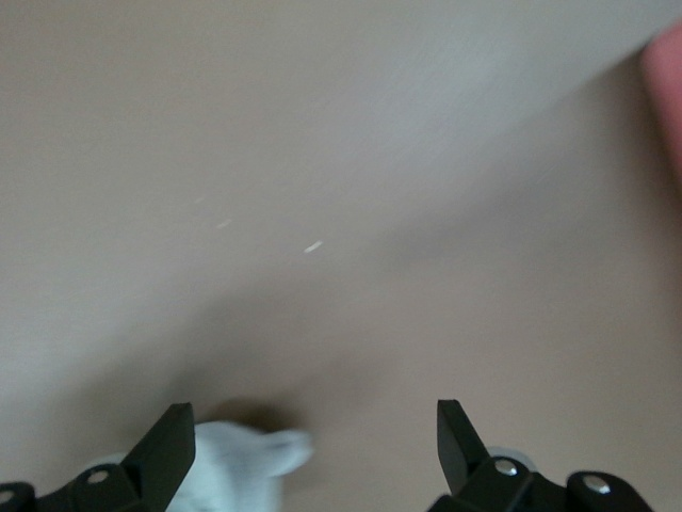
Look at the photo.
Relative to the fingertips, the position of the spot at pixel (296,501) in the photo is lower.
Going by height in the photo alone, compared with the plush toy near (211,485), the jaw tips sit higher.
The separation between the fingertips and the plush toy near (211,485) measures 15.9 cm.
